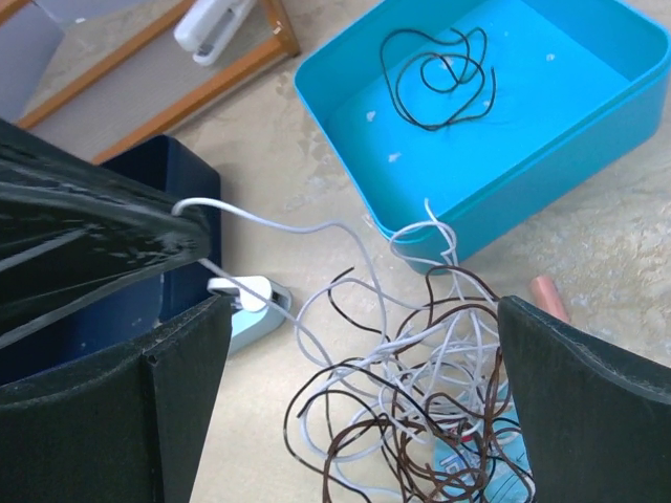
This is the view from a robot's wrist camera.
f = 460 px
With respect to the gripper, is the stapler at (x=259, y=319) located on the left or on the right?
left
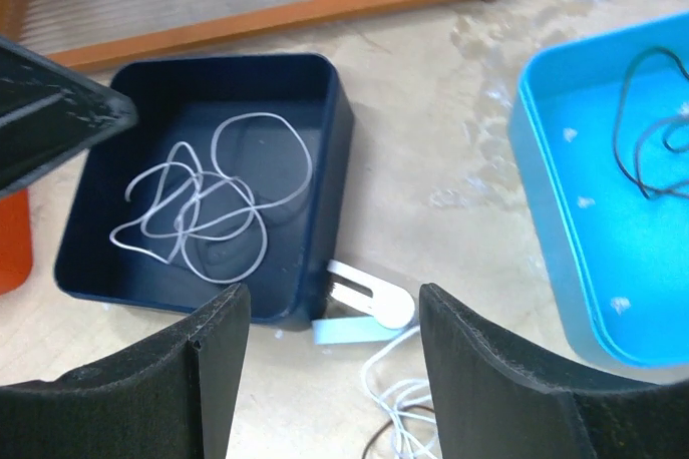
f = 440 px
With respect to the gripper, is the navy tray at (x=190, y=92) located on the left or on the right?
left
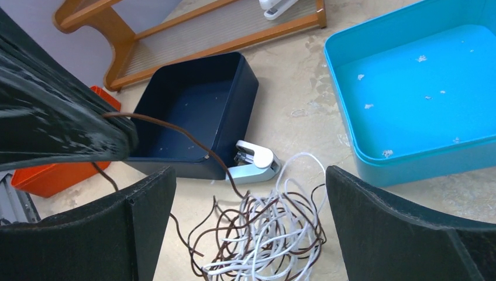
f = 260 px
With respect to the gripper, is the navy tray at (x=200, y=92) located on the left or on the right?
left
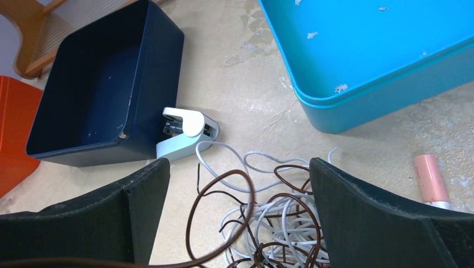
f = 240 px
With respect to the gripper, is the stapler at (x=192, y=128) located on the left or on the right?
left
